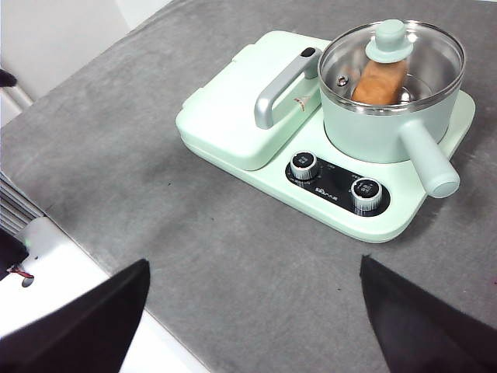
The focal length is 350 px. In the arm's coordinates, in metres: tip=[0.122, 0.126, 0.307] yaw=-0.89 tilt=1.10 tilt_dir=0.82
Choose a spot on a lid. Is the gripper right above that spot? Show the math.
Lid: at (392, 63)
Spot straight below the gripper: below the image
Offset right in the image ≈ 0.118 m
Offset up in the image ≈ 0.288 m
Image right, in the arm's axes = (cos(yaw), sin(yaw)) = (cos(-0.89), sin(-0.89)) = (0.629, -0.777)
Image up, in the arm's axes = (-sin(yaw), cos(yaw)) = (0.777, 0.629)
Move = offset right × image right + offset up × image up = 0.118 × (0.629, -0.777) + 0.288 × (0.777, 0.629) = (0.298, 0.089) m
New position = tip + move = (0.122, 0.126) + (0.298, 0.089) = (0.420, 0.215) m
Distance to move = √(0.298² + 0.089²) = 0.311 m
Lined up (within 0.02 m)? 0.311 ≥ 0.02, so no
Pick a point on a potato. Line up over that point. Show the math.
Potato: at (379, 81)
Spot straight below the gripper: below the image
Offset right in the image ≈ 0.105 m
Offset up in the image ≈ 0.290 m
Image right, in the arm's axes = (cos(yaw), sin(yaw)) = (cos(-0.89), sin(-0.89)) = (0.629, -0.777)
Image up, in the arm's axes = (-sin(yaw), cos(yaw)) = (0.777, 0.629)
Move = offset right × image right + offset up × image up = 0.105 × (0.629, -0.777) + 0.290 × (0.777, 0.629) = (0.291, 0.101) m
New position = tip + move = (0.122, 0.126) + (0.291, 0.101) = (0.413, 0.227) m
Distance to move = √(0.291² + 0.101²) = 0.308 m
Lined up before moving (within 0.02 m)? 0.308 ≥ 0.02, so no
